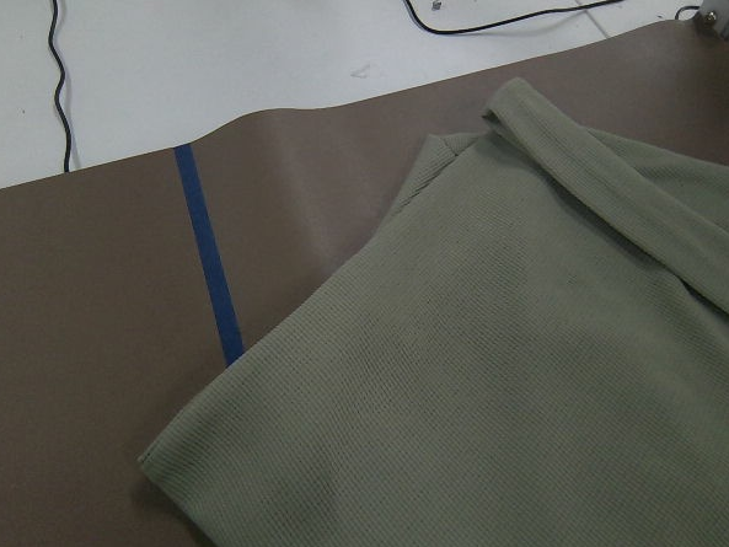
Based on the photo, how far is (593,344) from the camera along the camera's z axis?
28.5 cm

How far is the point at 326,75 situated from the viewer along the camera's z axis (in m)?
0.527

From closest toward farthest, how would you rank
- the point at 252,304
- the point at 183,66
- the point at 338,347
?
the point at 338,347 < the point at 252,304 < the point at 183,66

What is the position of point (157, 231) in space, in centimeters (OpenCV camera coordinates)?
(-11.4, -2.3, 31.5)

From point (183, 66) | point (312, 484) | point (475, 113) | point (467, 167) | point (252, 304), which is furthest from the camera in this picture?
point (183, 66)

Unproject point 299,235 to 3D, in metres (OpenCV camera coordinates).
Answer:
(-0.036, -0.021, 0.315)

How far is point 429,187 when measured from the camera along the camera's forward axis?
1.073ft

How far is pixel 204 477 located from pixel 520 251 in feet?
0.640

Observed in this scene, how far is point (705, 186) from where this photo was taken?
0.336m

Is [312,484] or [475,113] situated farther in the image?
[475,113]

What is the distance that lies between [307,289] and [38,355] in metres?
0.136

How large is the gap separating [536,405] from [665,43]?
0.283 metres

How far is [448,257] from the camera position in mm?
308

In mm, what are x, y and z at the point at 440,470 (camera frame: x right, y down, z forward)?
(34, 87, 255)

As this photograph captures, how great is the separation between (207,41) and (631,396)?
0.482 meters

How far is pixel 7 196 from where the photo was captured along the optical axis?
32.6 cm

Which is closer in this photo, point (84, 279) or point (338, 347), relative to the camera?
point (338, 347)

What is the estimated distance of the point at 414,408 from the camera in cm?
26.8

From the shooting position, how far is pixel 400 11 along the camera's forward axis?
0.573m

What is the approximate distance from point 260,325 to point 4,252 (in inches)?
5.85

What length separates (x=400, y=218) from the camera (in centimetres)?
31.2

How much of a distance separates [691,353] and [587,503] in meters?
0.095

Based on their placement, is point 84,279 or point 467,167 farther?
point 467,167
